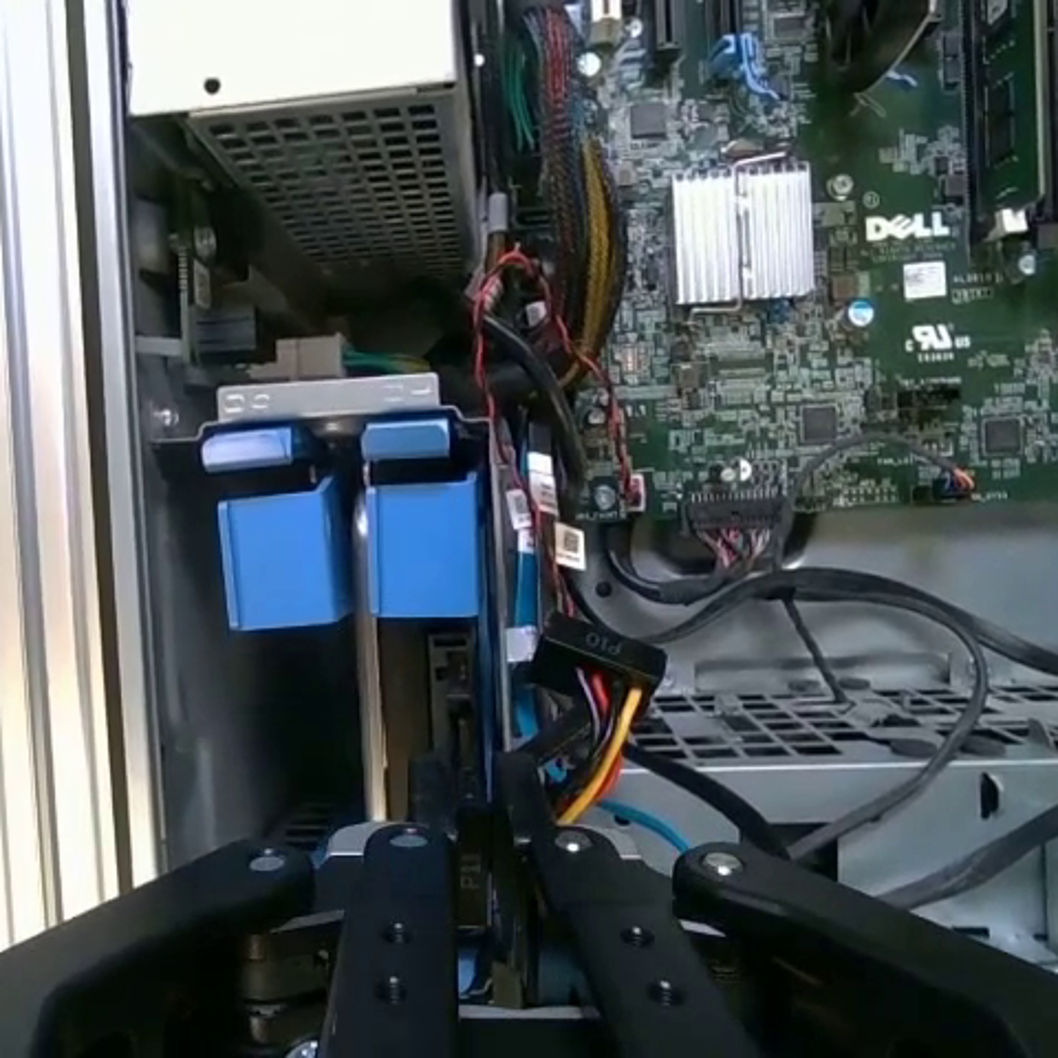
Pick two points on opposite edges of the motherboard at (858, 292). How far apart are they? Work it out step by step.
Real size ≈ 13.7 cm
Opposite edges: (849, 69), (868, 505)
Apparent size = √((868 - 849)² + (505 - 69)²) = 436 px
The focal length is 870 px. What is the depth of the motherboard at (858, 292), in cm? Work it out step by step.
Depth = focal length × real size / apparent size = 870 × 13.7 / 436 = 27.3 cm
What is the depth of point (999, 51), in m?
0.267
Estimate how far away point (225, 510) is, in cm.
17.3
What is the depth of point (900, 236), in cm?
28.6
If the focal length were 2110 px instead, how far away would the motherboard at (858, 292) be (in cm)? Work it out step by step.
Depth = focal length × real size / apparent size = 2110 × 13.7 / 436 = 66.3 cm
